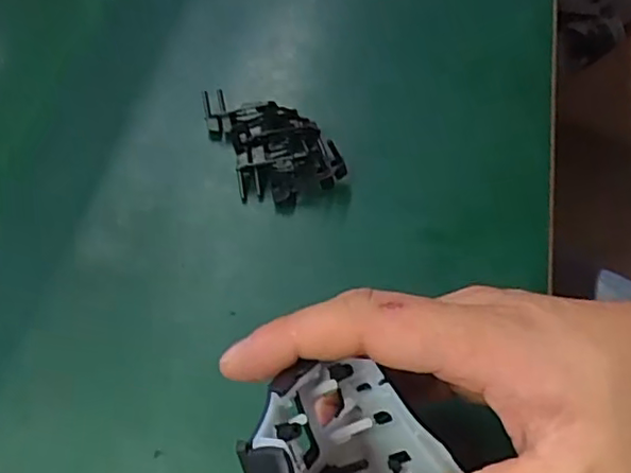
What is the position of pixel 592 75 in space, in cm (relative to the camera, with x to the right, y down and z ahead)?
(43.8, -25.5, 105.3)

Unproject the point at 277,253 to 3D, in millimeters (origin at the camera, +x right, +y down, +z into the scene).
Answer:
(-20, 9, 351)

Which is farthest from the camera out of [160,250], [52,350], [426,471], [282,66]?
[282,66]

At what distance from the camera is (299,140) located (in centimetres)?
37.0

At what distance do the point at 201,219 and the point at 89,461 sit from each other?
13.5 cm

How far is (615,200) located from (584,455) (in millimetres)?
1038

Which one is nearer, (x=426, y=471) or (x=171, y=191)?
(x=426, y=471)

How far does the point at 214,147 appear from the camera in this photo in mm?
382

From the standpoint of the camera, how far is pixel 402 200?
0.357 metres

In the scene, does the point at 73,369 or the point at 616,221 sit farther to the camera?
the point at 616,221

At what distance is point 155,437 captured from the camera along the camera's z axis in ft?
0.972

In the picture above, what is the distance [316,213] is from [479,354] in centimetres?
16.7

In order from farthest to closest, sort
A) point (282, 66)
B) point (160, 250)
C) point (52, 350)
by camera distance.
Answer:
1. point (282, 66)
2. point (160, 250)
3. point (52, 350)

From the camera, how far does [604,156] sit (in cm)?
111.7

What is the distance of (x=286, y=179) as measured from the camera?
1.193 feet

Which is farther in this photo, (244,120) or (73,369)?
(244,120)

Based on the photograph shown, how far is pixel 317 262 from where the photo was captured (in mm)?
351

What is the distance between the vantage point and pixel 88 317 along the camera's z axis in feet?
1.092

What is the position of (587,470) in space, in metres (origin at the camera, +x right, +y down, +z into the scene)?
(0.083, 0.071, 0.203)

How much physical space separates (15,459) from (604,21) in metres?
1.252

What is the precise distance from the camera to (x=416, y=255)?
0.347 m

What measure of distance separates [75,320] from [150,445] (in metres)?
0.078

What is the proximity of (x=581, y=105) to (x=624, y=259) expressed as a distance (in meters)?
0.277
